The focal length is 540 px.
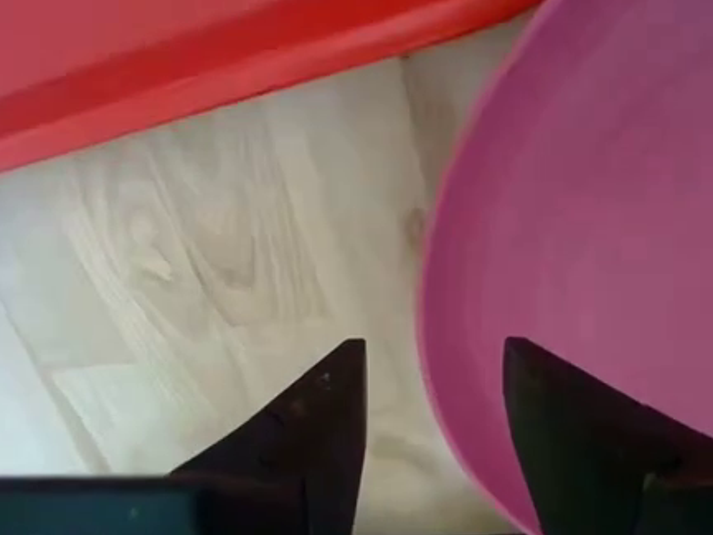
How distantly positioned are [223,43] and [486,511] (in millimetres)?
210

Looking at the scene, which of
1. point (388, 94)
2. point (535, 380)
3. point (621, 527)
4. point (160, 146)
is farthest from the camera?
point (160, 146)

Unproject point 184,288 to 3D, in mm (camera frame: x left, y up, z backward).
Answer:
(66, -8, -209)

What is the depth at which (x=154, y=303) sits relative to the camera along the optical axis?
0.215 metres

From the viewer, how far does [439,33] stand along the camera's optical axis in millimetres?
128

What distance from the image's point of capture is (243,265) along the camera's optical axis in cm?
19.9

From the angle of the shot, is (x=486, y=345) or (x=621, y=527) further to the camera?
(x=486, y=345)

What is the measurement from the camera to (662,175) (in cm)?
15.1

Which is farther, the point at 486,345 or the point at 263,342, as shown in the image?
the point at 263,342

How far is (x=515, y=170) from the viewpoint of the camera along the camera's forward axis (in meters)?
0.153

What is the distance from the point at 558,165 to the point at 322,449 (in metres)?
0.122

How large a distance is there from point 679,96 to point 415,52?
0.074m

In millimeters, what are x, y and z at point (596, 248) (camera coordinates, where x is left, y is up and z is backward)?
(-76, 6, -166)

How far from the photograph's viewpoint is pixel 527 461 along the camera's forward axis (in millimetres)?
90

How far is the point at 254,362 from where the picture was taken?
218 mm

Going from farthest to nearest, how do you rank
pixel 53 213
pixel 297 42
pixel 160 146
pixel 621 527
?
pixel 53 213
pixel 160 146
pixel 297 42
pixel 621 527

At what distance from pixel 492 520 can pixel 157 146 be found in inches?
8.08

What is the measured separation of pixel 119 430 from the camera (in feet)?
0.824

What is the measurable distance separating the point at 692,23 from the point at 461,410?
12.7 centimetres

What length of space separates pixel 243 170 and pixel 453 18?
3.47 inches

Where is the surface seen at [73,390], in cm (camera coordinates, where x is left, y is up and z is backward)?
(12.7, -5.5, -24.5)

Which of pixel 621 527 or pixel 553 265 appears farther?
pixel 553 265

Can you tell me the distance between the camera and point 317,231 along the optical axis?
0.187 m
